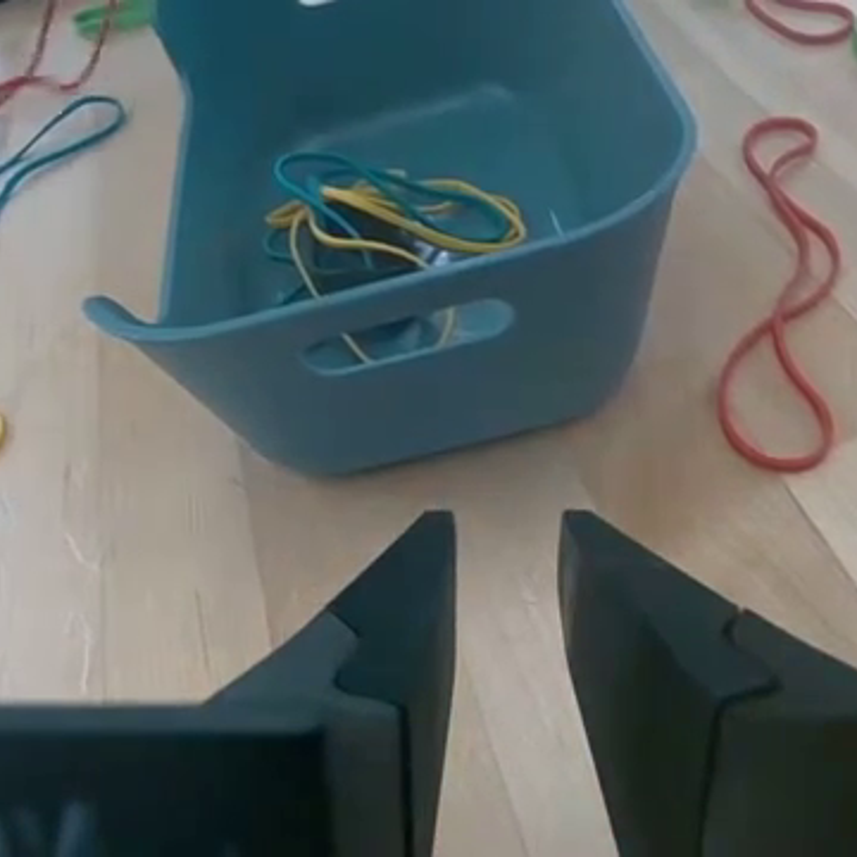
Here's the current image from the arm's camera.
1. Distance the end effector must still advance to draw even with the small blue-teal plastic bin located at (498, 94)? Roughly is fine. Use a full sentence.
The remaining forward travel before the fingers are even with the small blue-teal plastic bin located at (498, 94) is 0.25 m.
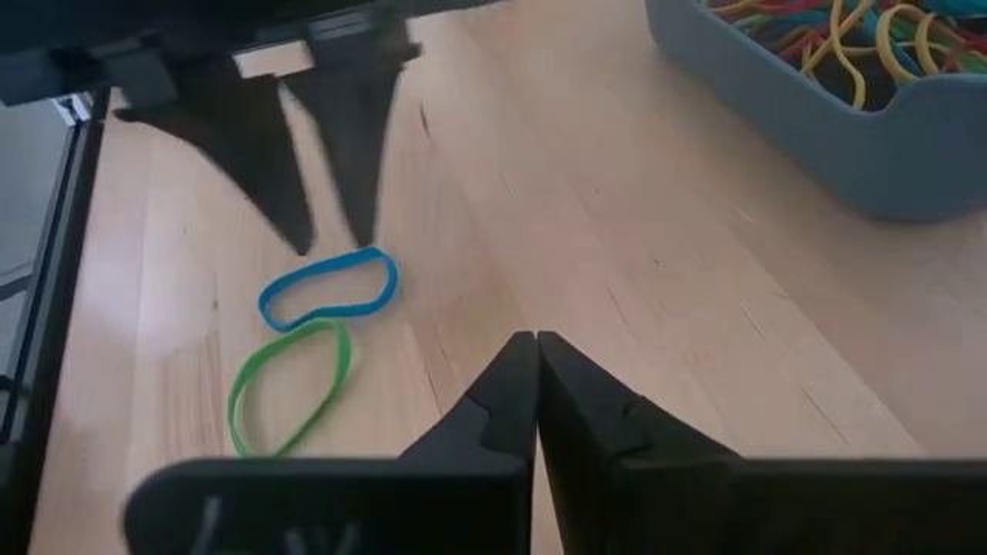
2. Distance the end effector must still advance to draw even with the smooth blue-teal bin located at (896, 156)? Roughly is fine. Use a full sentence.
The remaining forward travel before the fingers are even with the smooth blue-teal bin located at (896, 156) is 0.07 m.
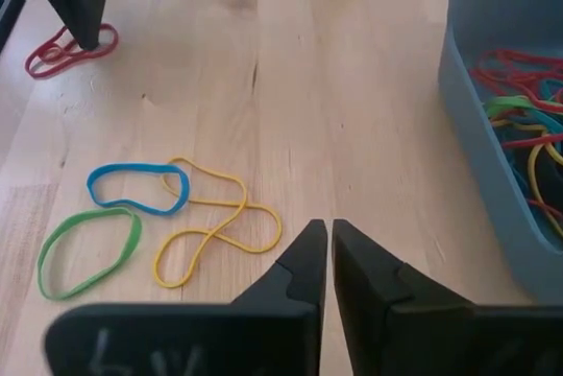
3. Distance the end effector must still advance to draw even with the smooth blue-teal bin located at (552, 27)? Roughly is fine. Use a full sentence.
The remaining forward travel before the fingers are even with the smooth blue-teal bin located at (552, 27) is 0.16 m.
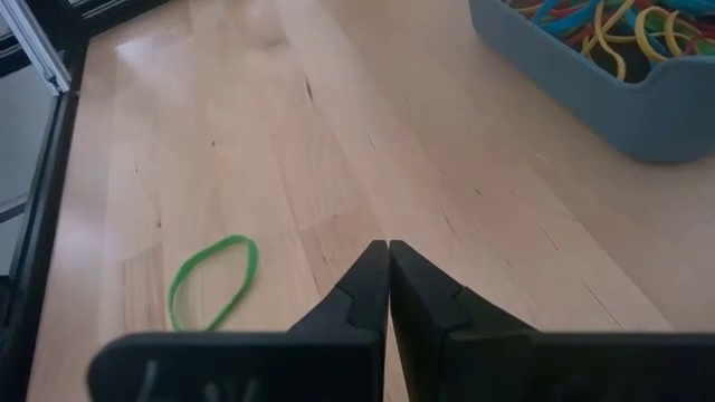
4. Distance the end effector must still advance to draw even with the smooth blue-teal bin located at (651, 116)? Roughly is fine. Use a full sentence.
The remaining forward travel before the fingers are even with the smooth blue-teal bin located at (651, 116) is 0.07 m.
